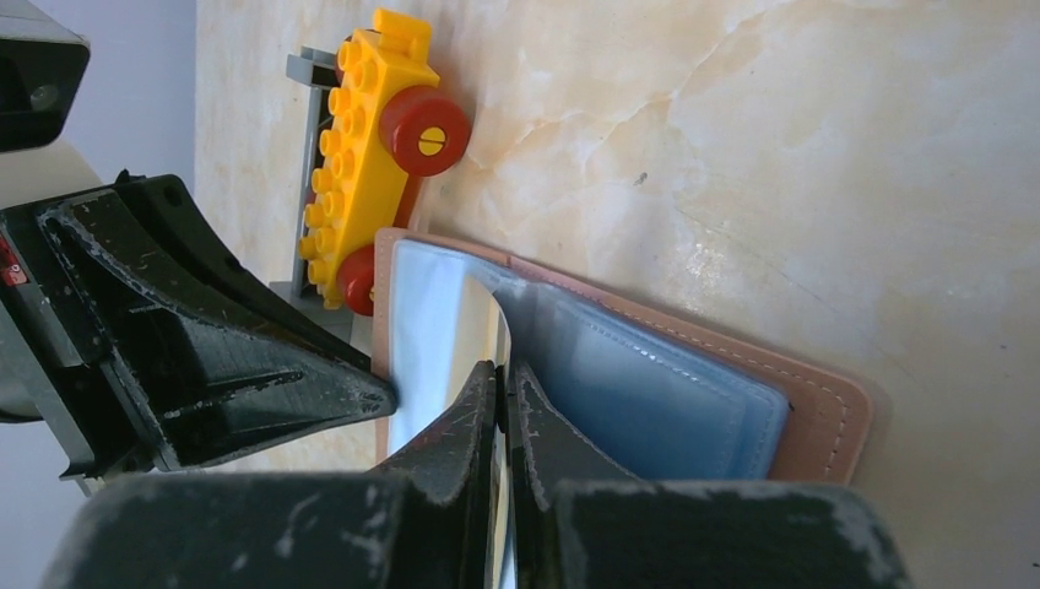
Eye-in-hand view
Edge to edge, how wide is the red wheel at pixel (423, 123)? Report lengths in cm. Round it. Approx. 3 cm.
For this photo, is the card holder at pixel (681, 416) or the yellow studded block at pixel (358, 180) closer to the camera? The card holder.
